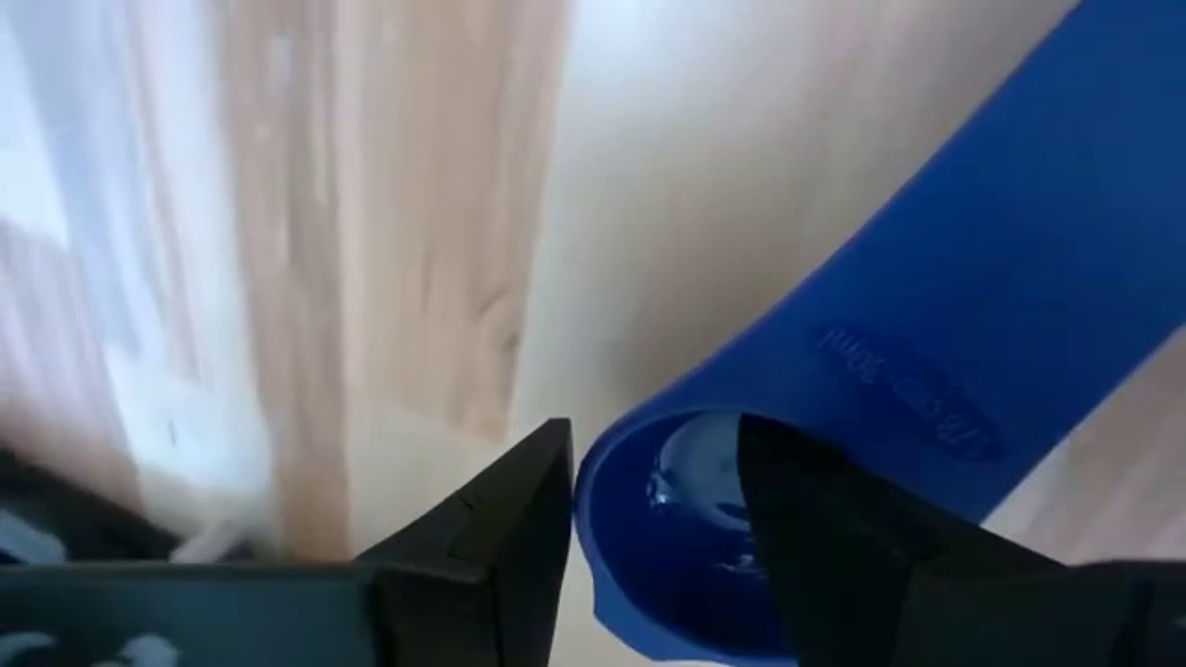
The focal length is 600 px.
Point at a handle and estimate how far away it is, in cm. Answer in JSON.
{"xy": [983, 262], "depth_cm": 7.4}
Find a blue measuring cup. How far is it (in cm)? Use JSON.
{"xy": [892, 315], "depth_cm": 7.9}
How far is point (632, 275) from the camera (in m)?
0.10
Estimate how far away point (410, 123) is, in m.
0.11
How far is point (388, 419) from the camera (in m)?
0.14
